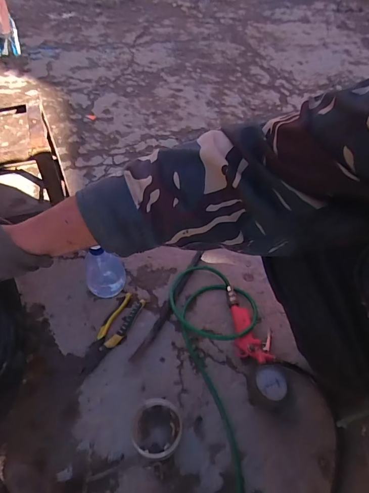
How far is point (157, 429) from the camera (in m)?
0.541
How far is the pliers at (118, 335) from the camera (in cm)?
68.4
